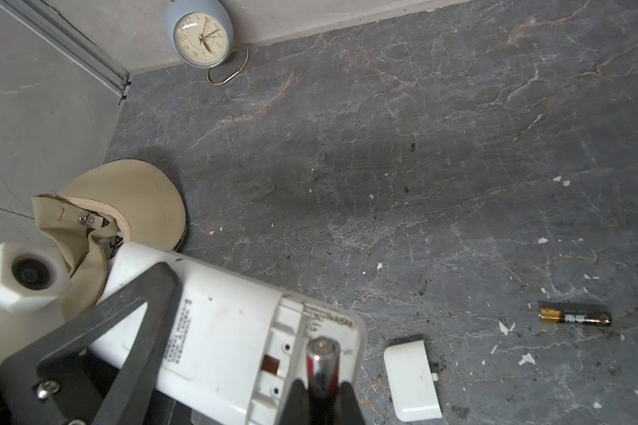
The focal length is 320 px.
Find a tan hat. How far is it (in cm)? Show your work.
Location: (125, 189)
Edges: (91, 170), (184, 233)
Size in the image = √((184 − 91)² + (233 − 170)²) = 112 px
Physical size ≈ 15.4 cm
Depth = focal length × physical size ÷ size in the image = 320 × 15.4 ÷ 112 = 44.0 cm
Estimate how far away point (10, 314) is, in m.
0.166
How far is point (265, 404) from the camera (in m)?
0.121
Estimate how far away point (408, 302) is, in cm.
28.6
